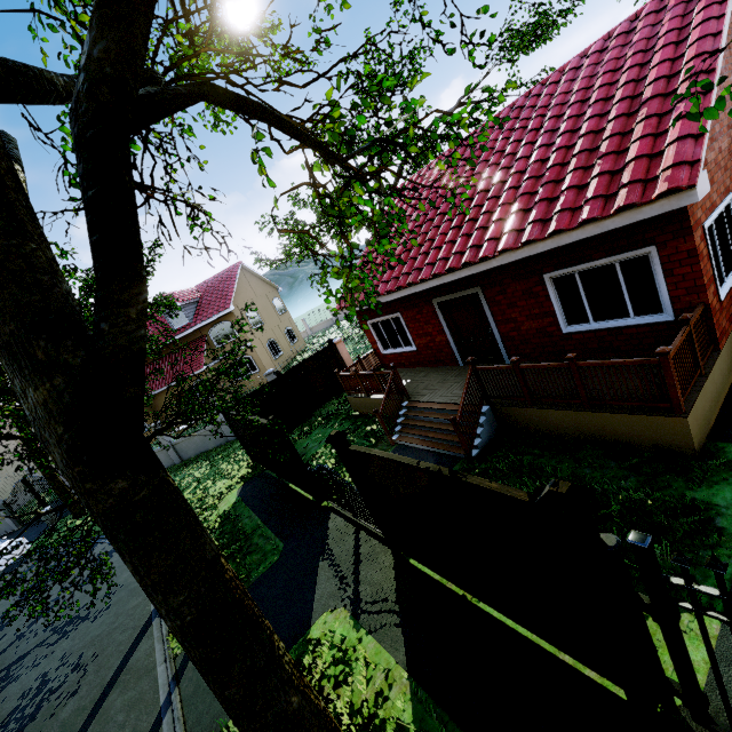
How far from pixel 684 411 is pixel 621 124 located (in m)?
5.25

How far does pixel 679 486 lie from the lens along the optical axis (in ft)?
17.3

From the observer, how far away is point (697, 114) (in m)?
3.14

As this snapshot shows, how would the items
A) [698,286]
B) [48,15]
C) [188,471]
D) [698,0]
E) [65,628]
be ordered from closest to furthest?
[48,15] → [698,286] → [698,0] → [65,628] → [188,471]

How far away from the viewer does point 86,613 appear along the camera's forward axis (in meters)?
10.1

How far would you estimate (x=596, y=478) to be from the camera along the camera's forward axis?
6.07 meters

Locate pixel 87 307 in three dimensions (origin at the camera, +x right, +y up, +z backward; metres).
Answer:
(-5.33, 1.13, -7.00)

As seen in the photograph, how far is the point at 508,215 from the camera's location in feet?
26.6

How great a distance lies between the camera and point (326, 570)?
719 centimetres

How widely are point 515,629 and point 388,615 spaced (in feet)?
6.30

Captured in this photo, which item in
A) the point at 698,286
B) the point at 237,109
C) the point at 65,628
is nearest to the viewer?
the point at 237,109

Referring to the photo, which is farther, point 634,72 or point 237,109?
point 634,72

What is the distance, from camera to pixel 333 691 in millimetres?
5047

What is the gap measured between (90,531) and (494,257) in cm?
941

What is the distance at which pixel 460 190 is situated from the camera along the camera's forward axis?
1048cm

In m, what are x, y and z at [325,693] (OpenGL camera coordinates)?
(-0.56, -4.54, -5.07)

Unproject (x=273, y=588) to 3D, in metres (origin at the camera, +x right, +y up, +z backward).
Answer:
(-1.87, -4.52, -7.44)

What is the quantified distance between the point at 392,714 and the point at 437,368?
882 cm

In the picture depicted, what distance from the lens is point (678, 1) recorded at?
7.22m

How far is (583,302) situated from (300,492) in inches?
340

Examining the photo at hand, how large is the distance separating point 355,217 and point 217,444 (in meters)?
17.5

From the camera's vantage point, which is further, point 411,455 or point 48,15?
point 411,455

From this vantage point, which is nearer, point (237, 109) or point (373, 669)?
point (237, 109)
